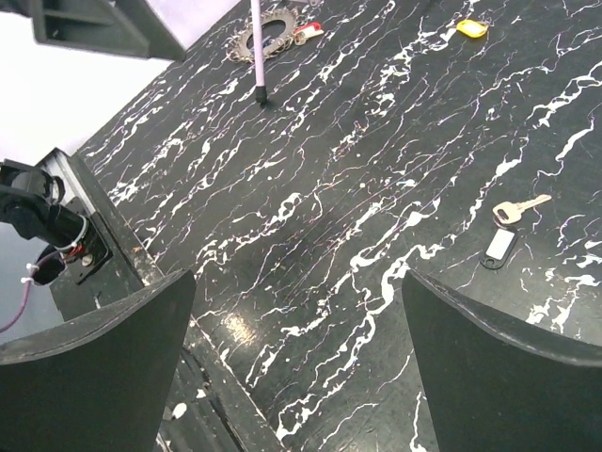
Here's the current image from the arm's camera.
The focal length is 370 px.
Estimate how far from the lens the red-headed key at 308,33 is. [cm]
Around 64.8 cm
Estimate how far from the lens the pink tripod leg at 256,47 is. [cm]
Around 56.1 cm
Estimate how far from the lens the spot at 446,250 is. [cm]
Around 36.9 cm
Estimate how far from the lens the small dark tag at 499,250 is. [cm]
Around 34.5 cm
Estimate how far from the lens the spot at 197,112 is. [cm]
Around 67.0 cm
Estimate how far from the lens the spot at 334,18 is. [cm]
Around 65.3 cm
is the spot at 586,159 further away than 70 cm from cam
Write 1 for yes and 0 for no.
0
